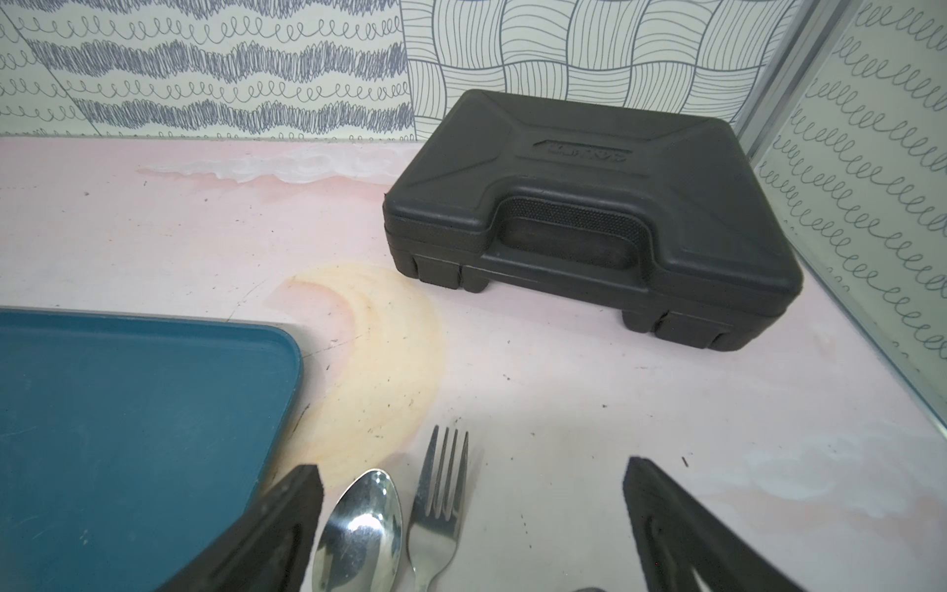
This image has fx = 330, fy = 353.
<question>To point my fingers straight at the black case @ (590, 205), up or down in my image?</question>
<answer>up</answer>
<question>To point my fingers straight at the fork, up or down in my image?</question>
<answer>down</answer>
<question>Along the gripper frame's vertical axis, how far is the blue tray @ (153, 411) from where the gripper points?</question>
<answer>down 4.8 cm</answer>
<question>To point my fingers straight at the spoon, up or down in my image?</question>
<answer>down</answer>
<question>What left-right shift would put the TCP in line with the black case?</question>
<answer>right 7.5 cm</answer>
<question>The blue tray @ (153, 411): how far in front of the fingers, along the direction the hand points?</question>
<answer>7.1 cm</answer>
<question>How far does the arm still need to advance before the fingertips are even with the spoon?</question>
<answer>1.7 cm</answer>
